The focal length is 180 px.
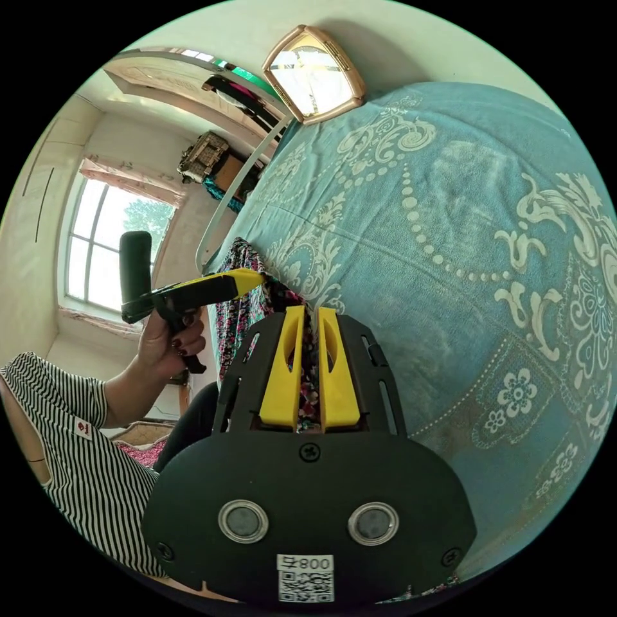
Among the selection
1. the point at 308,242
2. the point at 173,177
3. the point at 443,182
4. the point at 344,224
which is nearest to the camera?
the point at 443,182

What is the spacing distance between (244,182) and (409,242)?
219.9 cm

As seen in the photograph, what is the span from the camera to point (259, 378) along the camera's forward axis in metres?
0.072

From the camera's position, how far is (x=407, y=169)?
182 mm

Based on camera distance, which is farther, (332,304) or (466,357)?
(332,304)

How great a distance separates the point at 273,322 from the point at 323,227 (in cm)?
23.6

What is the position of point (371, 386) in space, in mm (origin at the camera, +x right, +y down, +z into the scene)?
(27, 30, 70)

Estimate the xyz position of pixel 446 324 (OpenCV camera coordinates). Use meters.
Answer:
(0.120, 0.009, 0.130)

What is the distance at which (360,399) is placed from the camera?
6.6 centimetres

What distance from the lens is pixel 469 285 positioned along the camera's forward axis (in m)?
0.120

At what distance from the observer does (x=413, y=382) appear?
0.138m

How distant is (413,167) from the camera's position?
0.175m

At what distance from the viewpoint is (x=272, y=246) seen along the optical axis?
385mm

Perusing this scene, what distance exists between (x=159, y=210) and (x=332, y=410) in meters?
3.311

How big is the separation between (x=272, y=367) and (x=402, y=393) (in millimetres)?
129

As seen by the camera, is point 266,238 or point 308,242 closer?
point 308,242

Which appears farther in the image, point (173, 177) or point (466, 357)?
point (173, 177)

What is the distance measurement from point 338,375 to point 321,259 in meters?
0.218

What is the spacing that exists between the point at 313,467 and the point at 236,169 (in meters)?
2.453

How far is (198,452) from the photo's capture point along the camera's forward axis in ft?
0.132

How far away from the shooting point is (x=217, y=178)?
1.538m

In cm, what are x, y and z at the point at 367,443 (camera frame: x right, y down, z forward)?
(1.9, 4.0, 4.6)

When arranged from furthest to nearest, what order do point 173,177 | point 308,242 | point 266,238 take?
point 173,177 → point 266,238 → point 308,242
